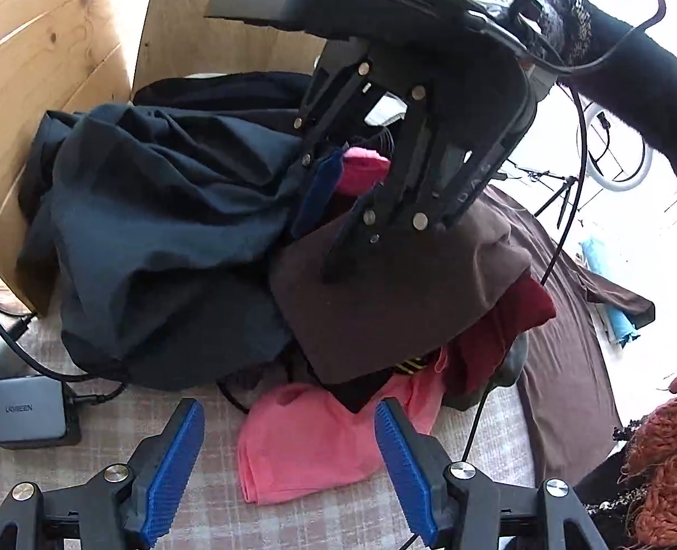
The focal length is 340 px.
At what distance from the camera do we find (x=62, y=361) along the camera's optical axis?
0.159 metres

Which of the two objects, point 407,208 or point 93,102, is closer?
point 407,208

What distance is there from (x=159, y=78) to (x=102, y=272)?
0.354m

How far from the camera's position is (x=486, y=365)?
22.4 cm

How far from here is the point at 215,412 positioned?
0.198 meters

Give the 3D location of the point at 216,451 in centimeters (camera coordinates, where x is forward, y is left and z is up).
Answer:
(18.3, 7.5, -11.1)

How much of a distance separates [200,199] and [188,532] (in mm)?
194

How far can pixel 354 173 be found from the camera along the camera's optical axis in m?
0.199

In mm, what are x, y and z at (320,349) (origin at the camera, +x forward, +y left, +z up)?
(183, 9, -40)

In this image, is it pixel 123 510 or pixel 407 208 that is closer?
pixel 123 510

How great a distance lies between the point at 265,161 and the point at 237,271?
0.202 ft

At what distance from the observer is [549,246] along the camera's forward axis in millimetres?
678

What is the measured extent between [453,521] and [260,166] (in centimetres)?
17.8

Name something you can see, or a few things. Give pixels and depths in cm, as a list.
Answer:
- brown cloth [568, 359]: 48.0 cm
- dark navy garment [163, 248]: 12.8 cm
- grey charger [23, 409]: 11.4 cm
- brown garment [385, 298]: 17.5 cm
- checked cloth [241, 537]: 16.0 cm

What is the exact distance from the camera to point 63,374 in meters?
0.144

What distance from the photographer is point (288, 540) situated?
0.564ft

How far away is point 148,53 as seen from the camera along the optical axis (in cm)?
30.1

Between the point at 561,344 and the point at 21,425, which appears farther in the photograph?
the point at 561,344
